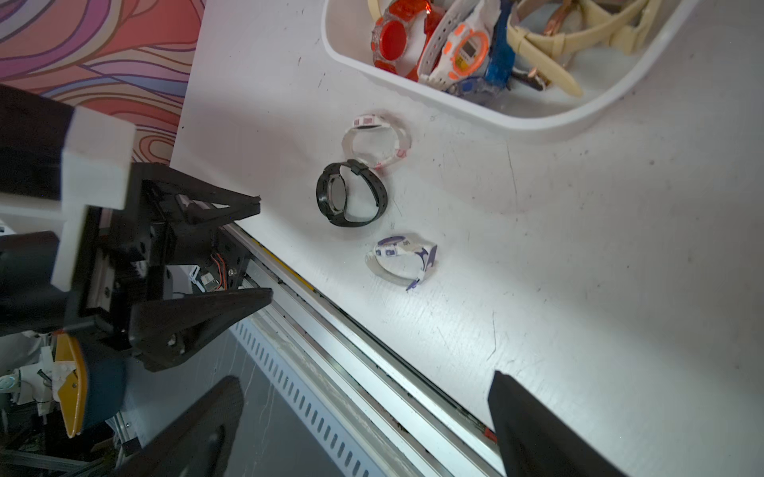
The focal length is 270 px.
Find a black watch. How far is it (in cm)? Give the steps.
Pixel: (332, 212)
Edge pixels: (317, 202), (383, 185)
Size in the image = sqrt((383 - 317)^2 + (202 - 185)^2) = 68 px
True size: about 6.9 cm
Distance from the camera = focal length * true size / size in the image = 270 * 6.9 / 68 = 27.4 cm
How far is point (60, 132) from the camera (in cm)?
10.9
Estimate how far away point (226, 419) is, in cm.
8.4
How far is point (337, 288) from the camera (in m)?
0.304
